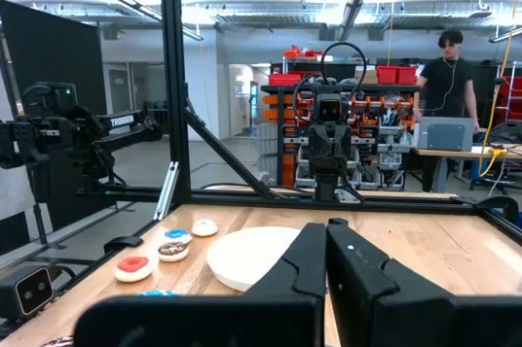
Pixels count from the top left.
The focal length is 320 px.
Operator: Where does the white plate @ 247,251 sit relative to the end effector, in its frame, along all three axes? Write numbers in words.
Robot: left: eighty-eight millimetres, down: two hundred forty-four millimetres and forward: three hundred fifty millimetres
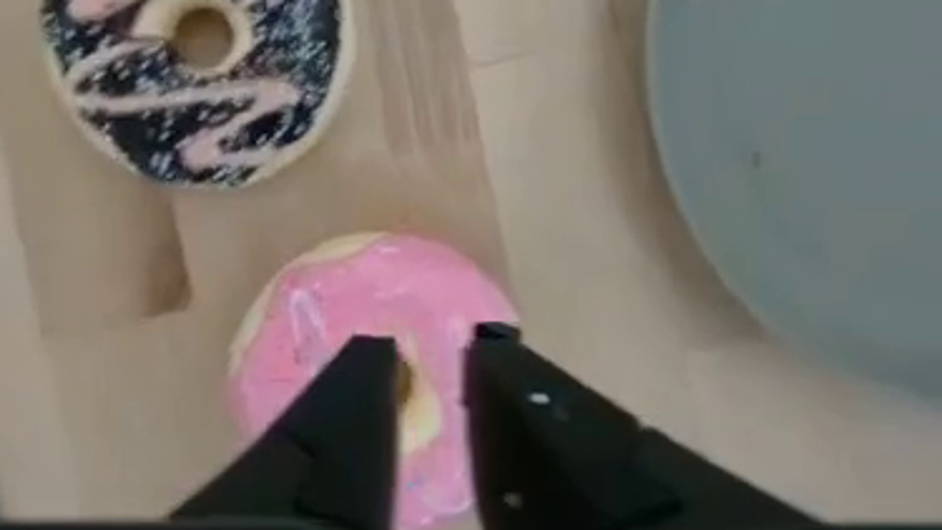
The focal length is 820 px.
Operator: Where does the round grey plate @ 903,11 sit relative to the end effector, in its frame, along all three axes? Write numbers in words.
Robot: right: one hundred fifty millimetres, up: twenty-nine millimetres and forward: one hundred forty-six millimetres
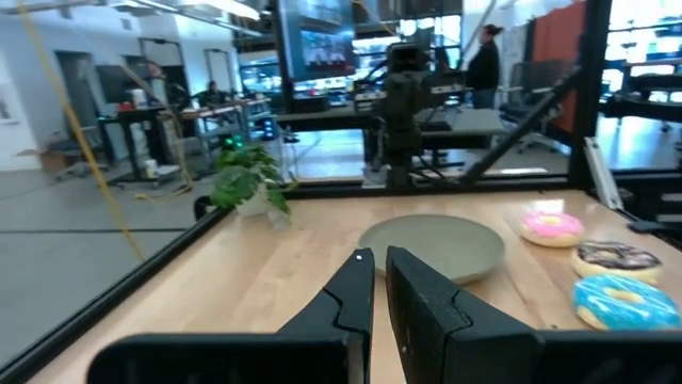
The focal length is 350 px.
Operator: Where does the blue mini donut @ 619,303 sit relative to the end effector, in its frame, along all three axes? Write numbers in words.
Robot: right: two hundred fifty-four millimetres, down: one hundred fifty-four millimetres and forward: one hundred seventy-seven millimetres
